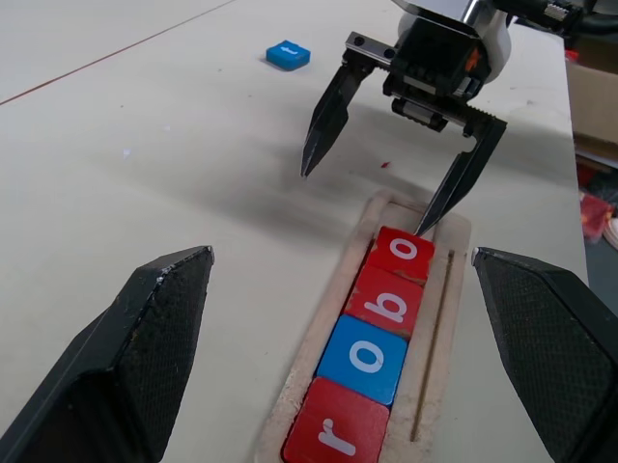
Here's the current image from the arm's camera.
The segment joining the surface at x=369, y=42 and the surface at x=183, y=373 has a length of 199 mm.
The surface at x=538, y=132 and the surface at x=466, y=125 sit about 168 mm from each other.
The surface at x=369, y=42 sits 212 mm from the camera.
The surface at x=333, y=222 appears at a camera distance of 221 mm.
